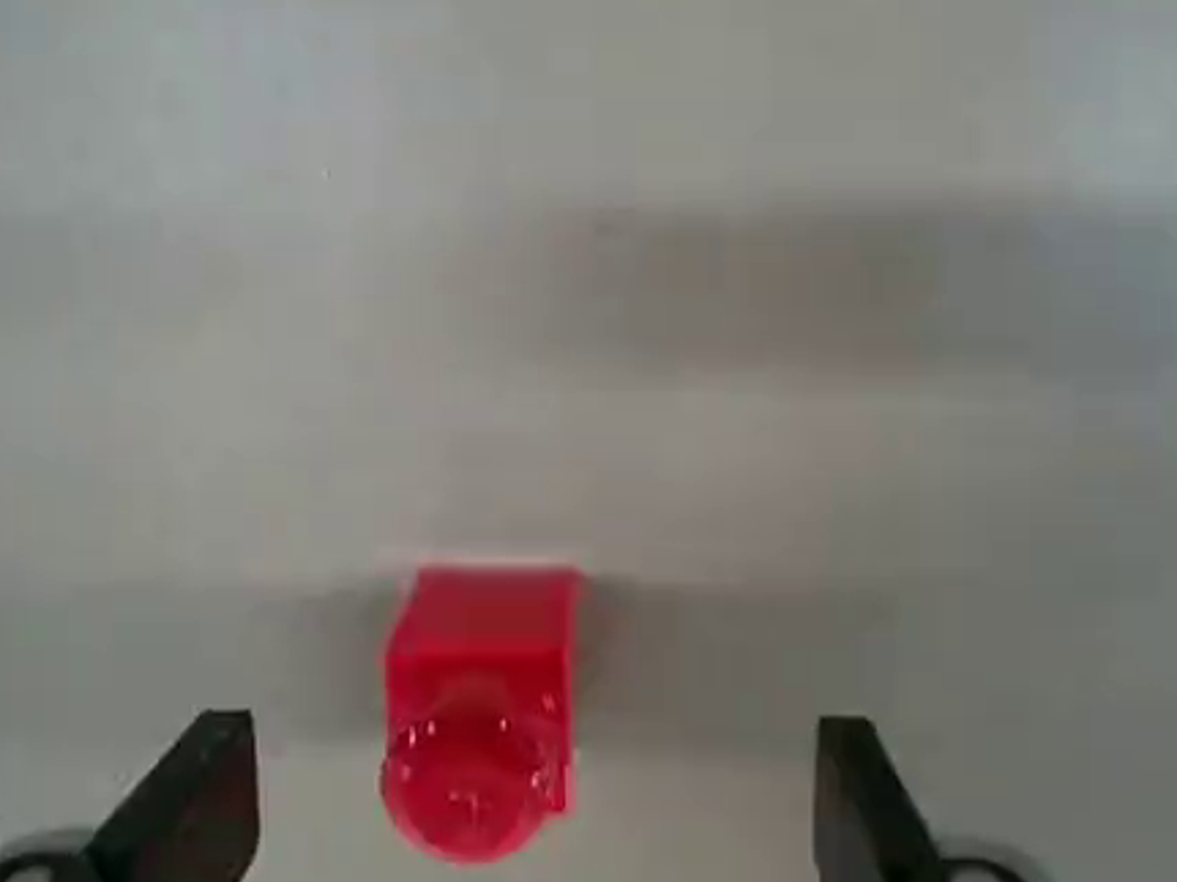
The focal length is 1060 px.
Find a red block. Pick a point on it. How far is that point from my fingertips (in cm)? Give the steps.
Where the fingertips would meet: pixel (541, 741), depth: about 15.6 cm
Red block: pixel (479, 648), depth: about 16.9 cm
Ahead = object depth - fingertip depth = 16.9 - 15.6 = 1.3 cm
Right of the fingertips: about -1.1 cm
Down from the fingertips: about -1.1 cm
Total distance = sqrt(ahead^2 + right^2 + down^2) = sqrt(1.3^2 + (-1.1)^2 + (-1.1)^2) = 2.0 cm
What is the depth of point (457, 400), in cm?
19.3
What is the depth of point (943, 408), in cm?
19.4
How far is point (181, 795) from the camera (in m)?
0.118
